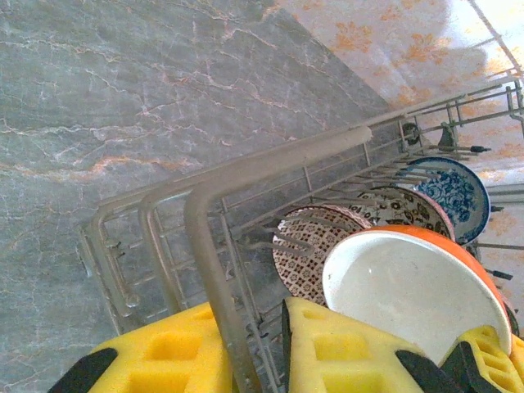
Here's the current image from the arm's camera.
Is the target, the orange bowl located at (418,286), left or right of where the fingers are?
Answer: right
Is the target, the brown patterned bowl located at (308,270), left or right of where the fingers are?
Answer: right
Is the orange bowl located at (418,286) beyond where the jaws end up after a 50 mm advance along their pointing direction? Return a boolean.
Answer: true
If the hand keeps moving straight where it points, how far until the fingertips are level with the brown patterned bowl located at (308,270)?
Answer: 19.3 cm
